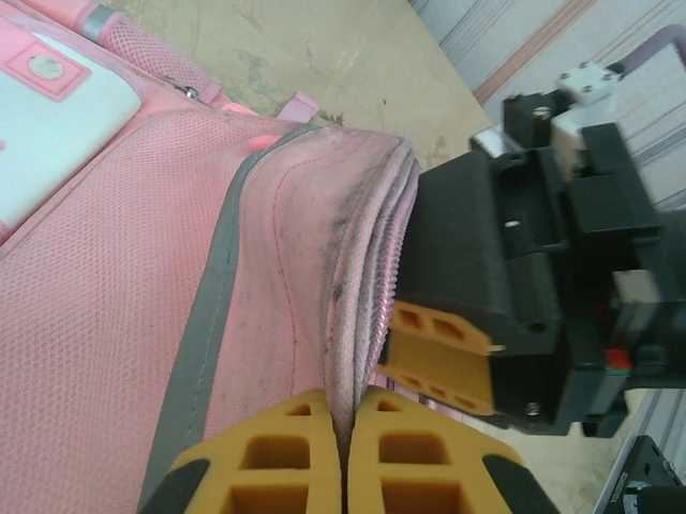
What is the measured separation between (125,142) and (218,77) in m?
0.190

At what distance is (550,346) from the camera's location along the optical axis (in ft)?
0.341

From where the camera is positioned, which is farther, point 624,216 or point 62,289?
point 62,289

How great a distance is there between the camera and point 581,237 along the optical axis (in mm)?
106

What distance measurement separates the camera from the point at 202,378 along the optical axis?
0.166 m

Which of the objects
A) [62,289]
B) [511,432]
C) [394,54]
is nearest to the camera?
[62,289]

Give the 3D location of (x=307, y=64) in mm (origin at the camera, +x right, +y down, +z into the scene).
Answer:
(-34, -204, 444)

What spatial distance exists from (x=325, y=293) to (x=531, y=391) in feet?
0.278

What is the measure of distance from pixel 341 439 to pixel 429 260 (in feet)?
0.178

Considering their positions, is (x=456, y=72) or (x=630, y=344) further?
(x=456, y=72)

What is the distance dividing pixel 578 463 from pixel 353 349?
0.418m

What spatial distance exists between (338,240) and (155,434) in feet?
0.393

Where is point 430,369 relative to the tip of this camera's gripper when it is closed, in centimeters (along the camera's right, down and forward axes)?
(3.0, 0.4, 5.2)

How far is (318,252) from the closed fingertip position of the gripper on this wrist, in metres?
0.037

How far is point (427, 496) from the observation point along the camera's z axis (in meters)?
0.060

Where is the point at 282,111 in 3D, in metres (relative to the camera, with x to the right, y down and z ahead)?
(-0.053, -0.134, 0.388)

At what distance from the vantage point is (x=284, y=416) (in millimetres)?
78

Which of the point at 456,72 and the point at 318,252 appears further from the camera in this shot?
the point at 456,72

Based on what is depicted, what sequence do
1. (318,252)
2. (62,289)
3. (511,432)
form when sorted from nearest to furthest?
1. (318,252)
2. (62,289)
3. (511,432)

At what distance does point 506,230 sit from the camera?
11.1 cm

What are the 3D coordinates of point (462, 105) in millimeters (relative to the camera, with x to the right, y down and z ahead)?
(179, -220, 607)

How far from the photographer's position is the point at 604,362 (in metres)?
0.108

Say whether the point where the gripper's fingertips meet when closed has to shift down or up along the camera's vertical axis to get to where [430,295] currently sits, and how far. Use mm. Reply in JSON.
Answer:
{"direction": "up", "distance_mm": 25}

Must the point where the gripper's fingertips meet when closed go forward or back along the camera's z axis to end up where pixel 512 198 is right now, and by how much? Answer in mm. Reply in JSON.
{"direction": "forward", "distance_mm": 24}

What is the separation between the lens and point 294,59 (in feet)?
1.432

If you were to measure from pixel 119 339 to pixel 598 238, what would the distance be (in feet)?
0.565

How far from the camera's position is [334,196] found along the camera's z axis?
4.14 inches
